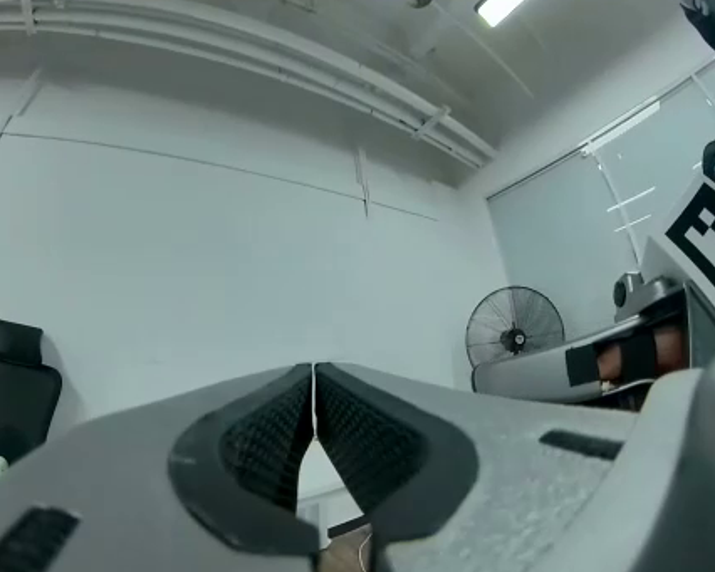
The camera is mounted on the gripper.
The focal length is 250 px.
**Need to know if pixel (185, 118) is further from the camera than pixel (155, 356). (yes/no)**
yes

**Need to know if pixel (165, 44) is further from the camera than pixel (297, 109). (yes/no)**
no

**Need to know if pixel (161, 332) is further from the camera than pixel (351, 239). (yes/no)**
no

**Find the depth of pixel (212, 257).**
44.1 inches

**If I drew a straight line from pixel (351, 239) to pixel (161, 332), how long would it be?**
48.6 inches

